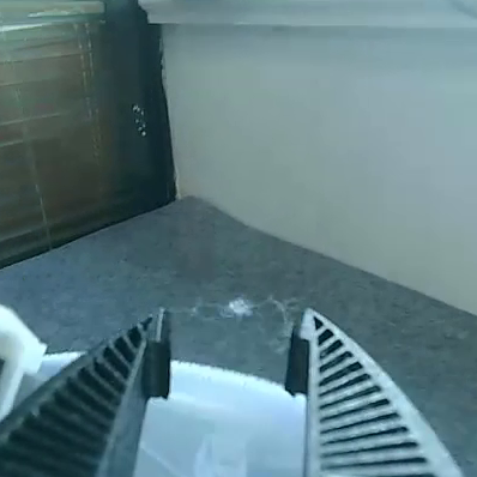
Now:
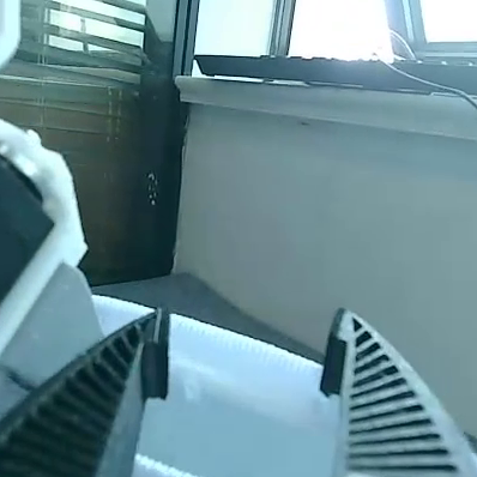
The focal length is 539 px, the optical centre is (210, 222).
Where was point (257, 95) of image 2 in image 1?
[226, 7]
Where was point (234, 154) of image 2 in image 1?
[213, 72]
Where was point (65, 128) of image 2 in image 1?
[38, 76]
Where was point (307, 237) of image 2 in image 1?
[298, 149]
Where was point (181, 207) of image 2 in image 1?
[172, 133]
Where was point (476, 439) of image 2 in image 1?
out of view
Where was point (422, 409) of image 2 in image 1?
on the gripper
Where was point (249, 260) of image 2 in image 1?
[247, 178]
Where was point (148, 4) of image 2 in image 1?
out of view
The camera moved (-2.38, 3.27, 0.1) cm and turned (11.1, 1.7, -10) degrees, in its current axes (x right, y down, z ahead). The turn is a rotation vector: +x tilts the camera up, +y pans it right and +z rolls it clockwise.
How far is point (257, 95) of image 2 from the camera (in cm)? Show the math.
In image 1: (226, 7)
Lens distortion: small
Without the rotation = (226, 7) rotated by (-11.1, -1.7, 10) degrees = (236, 125)
Parallax in y = 125 − 95 = 30 px
Pixels from centre = 125 − 222 = -97 px
Depth = (focal length × move down − pixels from centre × move ahead) ÷ parallax = (539 × 3.27 − (-97) × 0.1) ÷ 30 = (1762.53 − (-9.7)) ÷ 30 = 1772.23 ÷ 30 = 59.1 cm
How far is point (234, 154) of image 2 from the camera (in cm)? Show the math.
In image 1: (213, 72)
Lens distortion: small
Without the rotation = (213, 72) rotated by (-11.1, -1.7, 10) degrees = (213, 181)
Parallax in y = 181 − 154 = 27 px
Pixels from centre = 181 − 222 = -41 px
Depth = (focal length × move down − pixels from centre × move ahead) ÷ parallax = (539 × 3.27 − (-41) × 0.1) ÷ 27 = (1762.53 − (-4.1)) ÷ 27 = 1766.63 ÷ 27 = 65.4 cm
